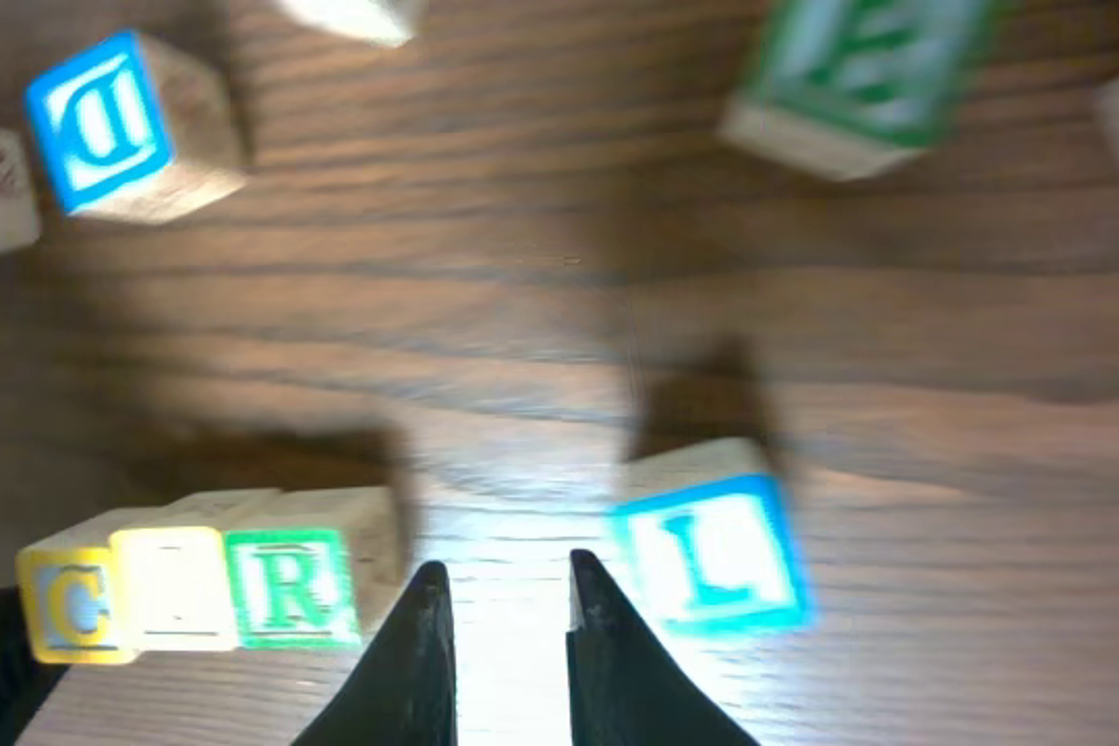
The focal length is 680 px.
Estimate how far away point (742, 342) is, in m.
0.148
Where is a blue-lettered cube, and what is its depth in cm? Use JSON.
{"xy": [699, 519], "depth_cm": 12.6}
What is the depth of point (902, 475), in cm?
14.4
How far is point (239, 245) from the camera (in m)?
0.174
